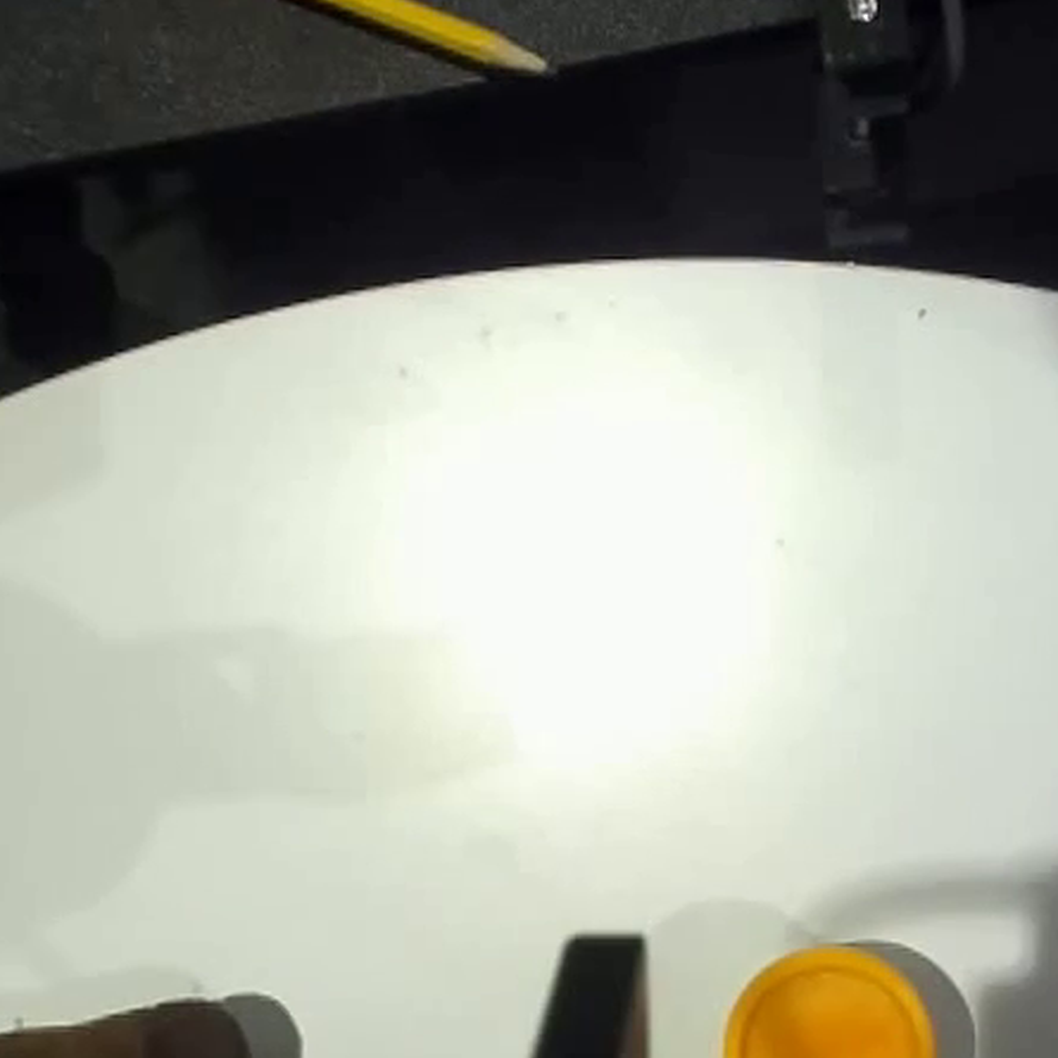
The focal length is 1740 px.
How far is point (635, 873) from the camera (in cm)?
46.7
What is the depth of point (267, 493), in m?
0.461
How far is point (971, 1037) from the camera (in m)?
0.464
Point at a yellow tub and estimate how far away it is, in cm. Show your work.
Pixel: (833, 1054)
Edge pixels: (723, 1054), (935, 1054)
Size in the image = 935 - 723 = 212 px
Real size ≈ 4.9 cm
Distance from the camera = focal length · real size / size in the image = 1740 · 4.9 / 212 = 40.2 cm
